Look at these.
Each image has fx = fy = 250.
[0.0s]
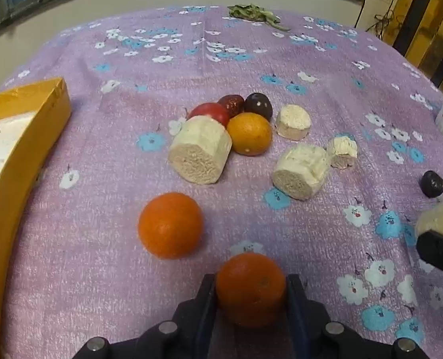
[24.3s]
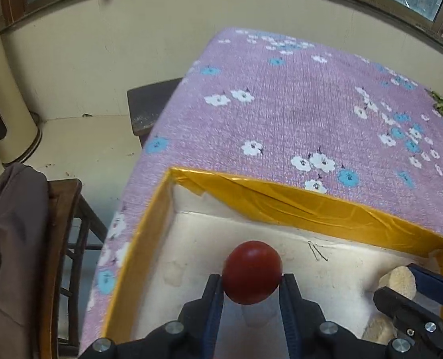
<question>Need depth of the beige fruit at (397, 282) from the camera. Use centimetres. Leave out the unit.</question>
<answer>11.8</answer>
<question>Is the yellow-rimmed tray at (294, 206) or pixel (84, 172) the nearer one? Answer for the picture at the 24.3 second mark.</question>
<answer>yellow-rimmed tray at (294, 206)</answer>
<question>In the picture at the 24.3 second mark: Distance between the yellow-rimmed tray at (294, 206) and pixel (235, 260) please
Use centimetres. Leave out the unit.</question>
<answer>5.9</answer>
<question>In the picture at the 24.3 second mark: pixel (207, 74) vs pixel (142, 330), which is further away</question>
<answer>pixel (207, 74)</answer>
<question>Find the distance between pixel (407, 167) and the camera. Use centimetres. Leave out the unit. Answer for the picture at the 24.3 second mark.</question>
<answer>22.8</answer>
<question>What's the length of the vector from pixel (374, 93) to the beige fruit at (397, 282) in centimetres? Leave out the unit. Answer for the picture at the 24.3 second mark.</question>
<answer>32.1</answer>
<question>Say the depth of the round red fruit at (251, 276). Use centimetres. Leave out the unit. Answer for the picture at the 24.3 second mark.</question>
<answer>10.3</answer>
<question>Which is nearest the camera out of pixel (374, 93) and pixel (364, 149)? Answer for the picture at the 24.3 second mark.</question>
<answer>pixel (364, 149)</answer>
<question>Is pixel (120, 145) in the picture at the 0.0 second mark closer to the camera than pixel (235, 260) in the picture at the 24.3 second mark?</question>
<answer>No.</answer>
